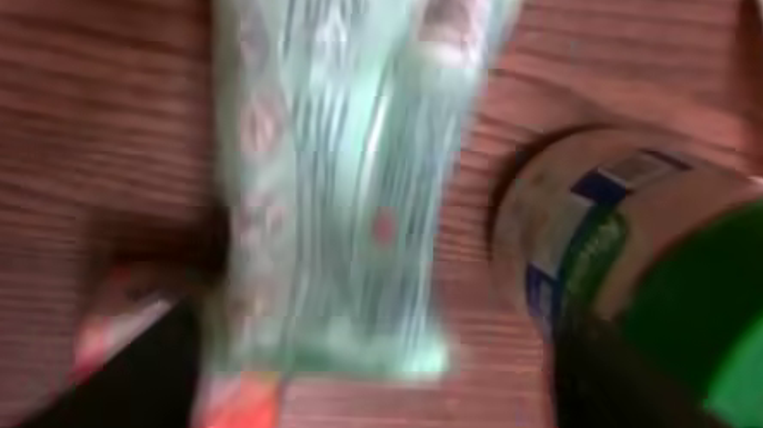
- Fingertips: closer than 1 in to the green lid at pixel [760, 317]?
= No.
